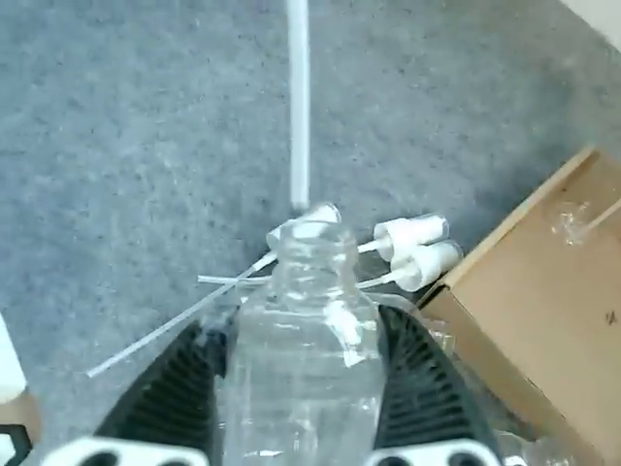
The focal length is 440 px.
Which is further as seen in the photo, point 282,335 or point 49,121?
point 49,121

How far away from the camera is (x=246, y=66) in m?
0.317

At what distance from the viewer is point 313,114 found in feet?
1.002

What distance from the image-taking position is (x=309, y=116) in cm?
30.4

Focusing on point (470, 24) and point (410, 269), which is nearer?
point (410, 269)

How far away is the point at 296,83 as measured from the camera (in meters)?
0.316

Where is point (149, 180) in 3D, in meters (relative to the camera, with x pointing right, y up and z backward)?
(-0.103, 0.032, -0.263)

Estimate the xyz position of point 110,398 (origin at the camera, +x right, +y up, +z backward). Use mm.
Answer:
(-99, -77, -206)

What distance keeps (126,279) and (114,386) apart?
0.181 feet

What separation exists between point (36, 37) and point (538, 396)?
380mm

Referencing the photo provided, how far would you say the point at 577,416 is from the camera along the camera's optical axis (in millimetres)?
231

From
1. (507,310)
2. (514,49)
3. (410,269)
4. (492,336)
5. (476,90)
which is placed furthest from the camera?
(514,49)

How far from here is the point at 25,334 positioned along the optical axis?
214 mm

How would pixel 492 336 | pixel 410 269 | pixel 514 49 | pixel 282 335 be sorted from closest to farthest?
pixel 282 335 → pixel 492 336 → pixel 410 269 → pixel 514 49

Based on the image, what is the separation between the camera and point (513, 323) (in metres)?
0.251

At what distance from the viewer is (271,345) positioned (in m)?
0.097

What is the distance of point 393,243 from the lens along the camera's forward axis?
9.58 inches

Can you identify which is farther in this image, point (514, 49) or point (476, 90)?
point (514, 49)

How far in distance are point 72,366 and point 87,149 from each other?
130 millimetres

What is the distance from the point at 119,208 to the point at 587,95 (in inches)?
14.11

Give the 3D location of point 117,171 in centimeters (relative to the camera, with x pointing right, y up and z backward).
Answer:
(-12.2, 3.7, -26.3)

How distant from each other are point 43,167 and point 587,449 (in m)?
0.322

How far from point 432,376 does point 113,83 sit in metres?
0.290
